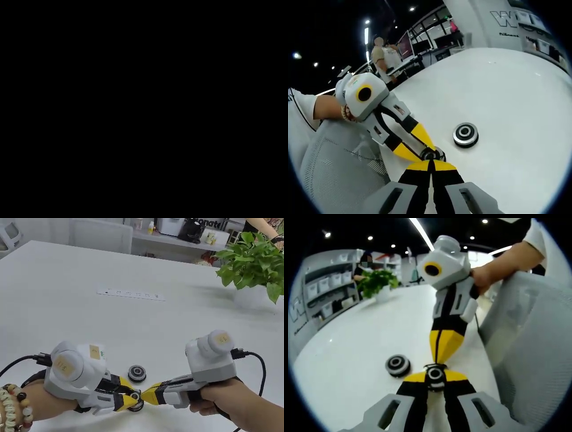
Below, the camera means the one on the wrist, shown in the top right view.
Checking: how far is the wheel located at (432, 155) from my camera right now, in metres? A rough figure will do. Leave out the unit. 0.14
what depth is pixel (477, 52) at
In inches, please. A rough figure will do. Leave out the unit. 24
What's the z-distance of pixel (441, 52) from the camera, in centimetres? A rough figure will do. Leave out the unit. 184
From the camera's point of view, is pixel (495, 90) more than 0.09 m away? Yes
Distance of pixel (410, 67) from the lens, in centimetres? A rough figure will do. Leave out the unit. 233
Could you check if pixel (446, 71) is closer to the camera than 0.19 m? No
